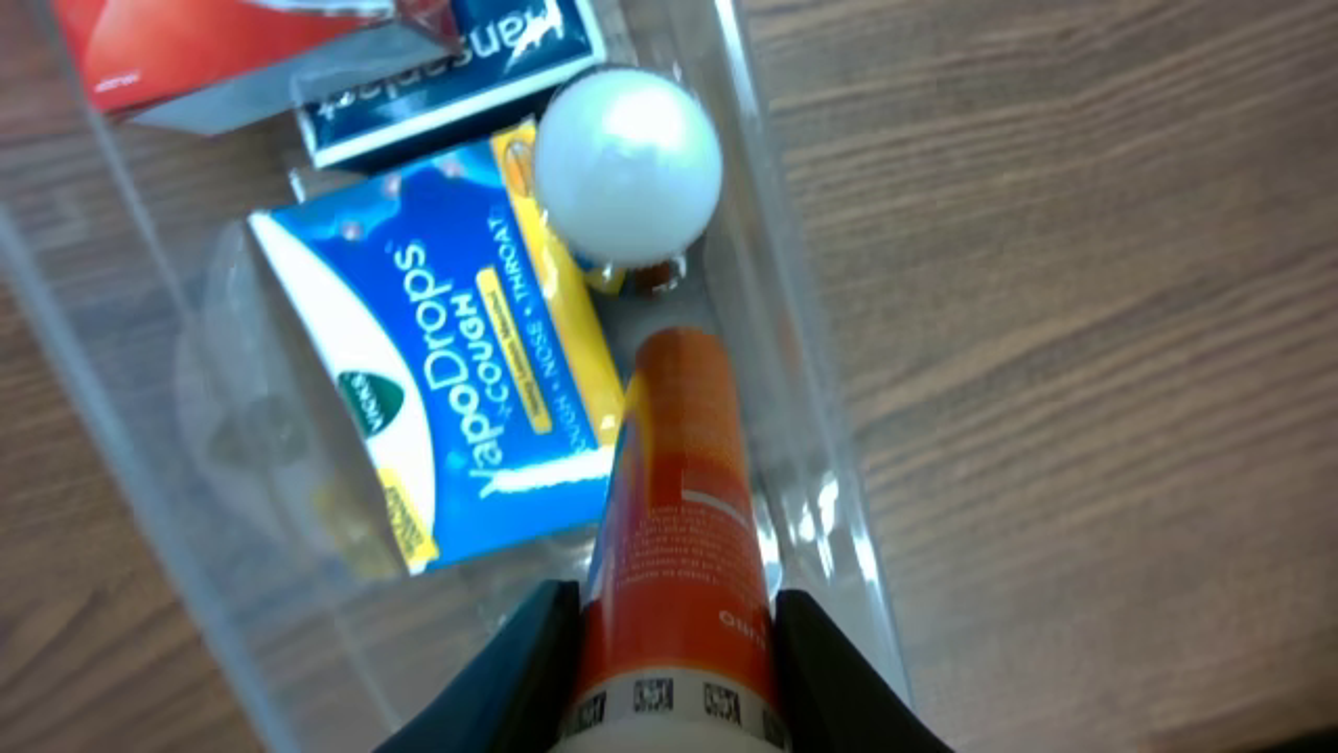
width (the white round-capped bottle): 29 mm
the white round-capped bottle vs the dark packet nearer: The white round-capped bottle
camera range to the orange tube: 97 mm
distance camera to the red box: 137 mm
